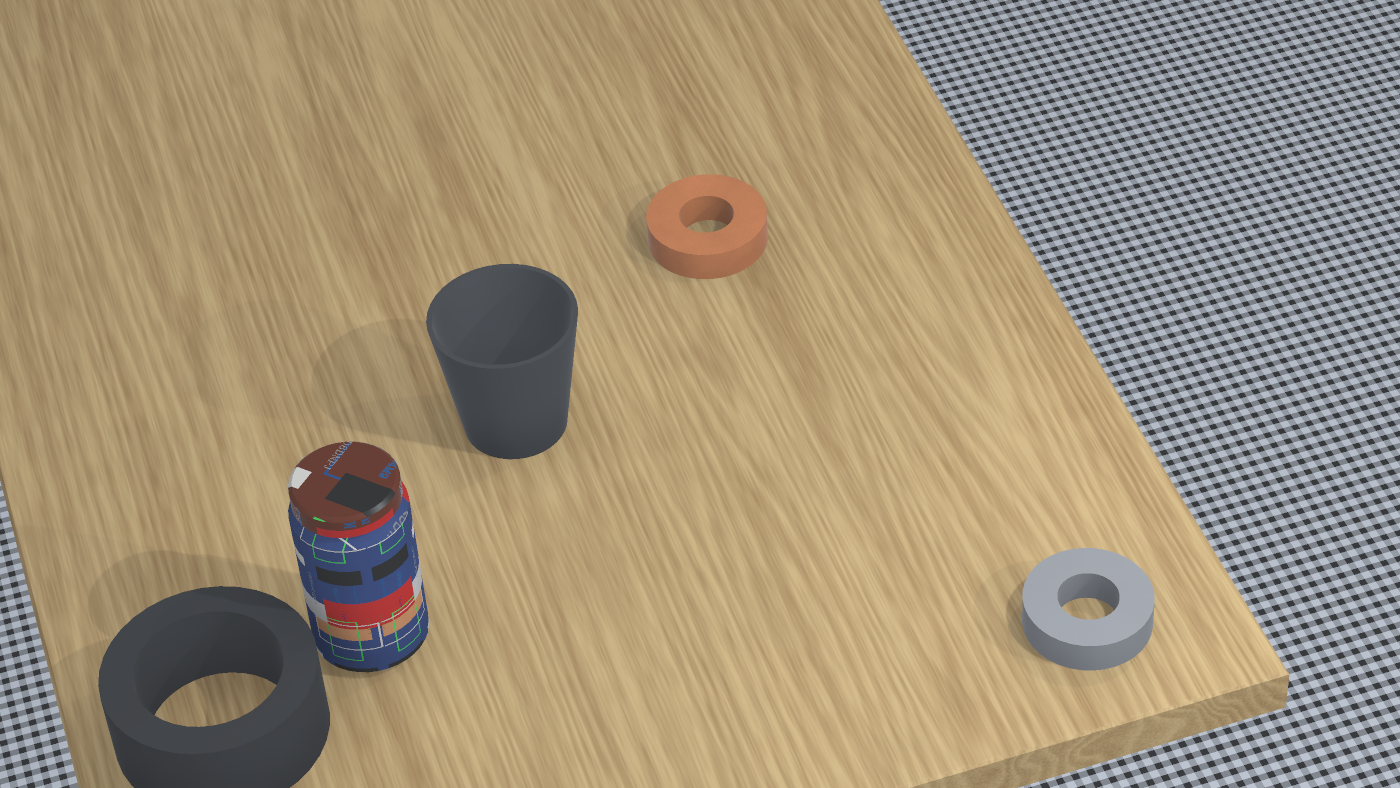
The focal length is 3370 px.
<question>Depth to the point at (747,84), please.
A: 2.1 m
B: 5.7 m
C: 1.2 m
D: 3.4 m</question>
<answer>A</answer>
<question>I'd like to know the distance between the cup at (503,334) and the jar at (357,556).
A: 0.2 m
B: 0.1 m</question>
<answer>A</answer>
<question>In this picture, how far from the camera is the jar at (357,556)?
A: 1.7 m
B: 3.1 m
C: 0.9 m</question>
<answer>A</answer>
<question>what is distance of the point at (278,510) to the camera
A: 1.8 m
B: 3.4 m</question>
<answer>A</answer>
